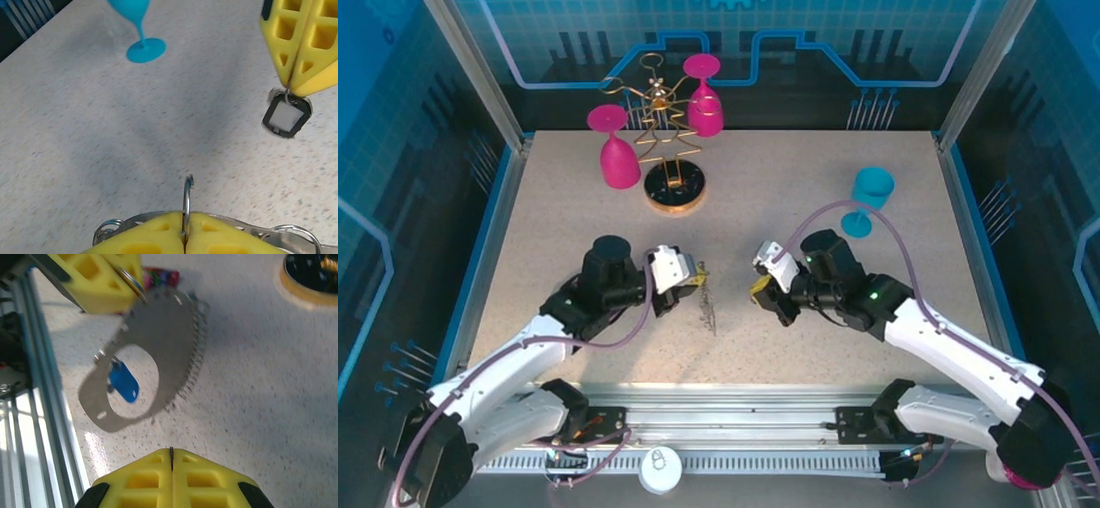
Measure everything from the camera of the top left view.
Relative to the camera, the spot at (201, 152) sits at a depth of 34.7 centimeters.
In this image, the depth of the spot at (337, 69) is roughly 12.3 centimeters.
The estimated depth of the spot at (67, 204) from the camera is 34.0 centimeters.
